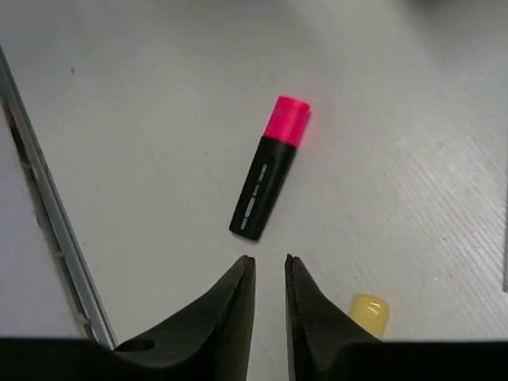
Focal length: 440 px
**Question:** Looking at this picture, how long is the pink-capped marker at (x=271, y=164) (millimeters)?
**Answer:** 106 millimeters

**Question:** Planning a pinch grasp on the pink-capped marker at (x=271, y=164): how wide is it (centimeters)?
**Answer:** 2.6 centimeters

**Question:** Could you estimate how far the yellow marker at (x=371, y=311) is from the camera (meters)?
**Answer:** 0.273 meters

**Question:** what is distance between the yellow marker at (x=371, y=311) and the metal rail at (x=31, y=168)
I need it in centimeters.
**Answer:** 32.5 centimeters

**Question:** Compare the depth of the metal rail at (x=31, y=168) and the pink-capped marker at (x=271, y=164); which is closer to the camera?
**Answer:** The pink-capped marker

